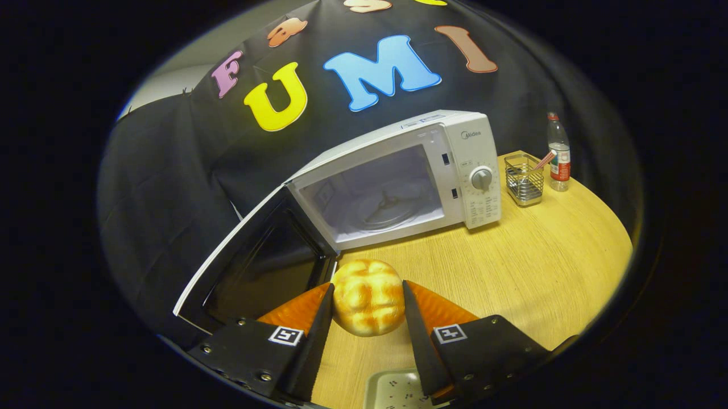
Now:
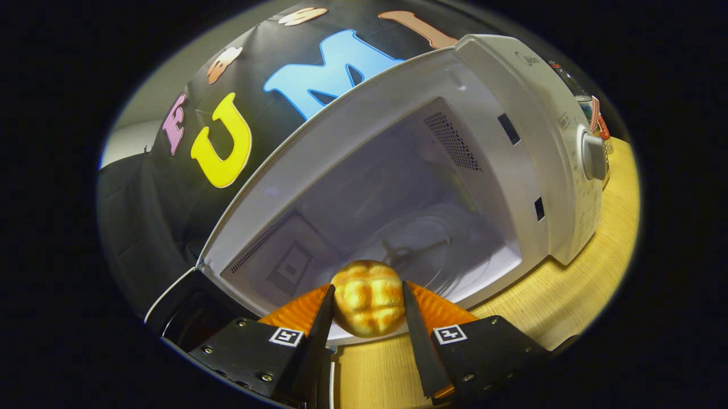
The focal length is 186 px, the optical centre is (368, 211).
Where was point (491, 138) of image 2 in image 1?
[437, 162]
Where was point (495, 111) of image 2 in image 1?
[442, 152]
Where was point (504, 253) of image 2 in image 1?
[439, 210]
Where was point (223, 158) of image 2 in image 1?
[277, 110]
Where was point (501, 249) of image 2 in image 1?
[439, 208]
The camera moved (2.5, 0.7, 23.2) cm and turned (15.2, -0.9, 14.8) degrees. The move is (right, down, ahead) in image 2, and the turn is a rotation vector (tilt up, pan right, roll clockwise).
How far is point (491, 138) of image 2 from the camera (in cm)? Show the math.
Match in image 1: (437, 162)
Lens distortion: too large to triangulate
Depth ~ 9.3 cm
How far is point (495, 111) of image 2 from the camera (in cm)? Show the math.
Match in image 1: (442, 152)
Lens distortion: too large to triangulate
Depth ~ 8.3 cm
